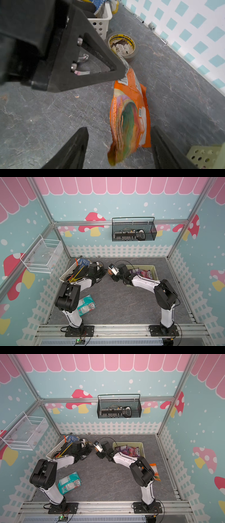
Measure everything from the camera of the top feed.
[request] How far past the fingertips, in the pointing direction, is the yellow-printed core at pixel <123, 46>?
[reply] 0.243 meters or so.
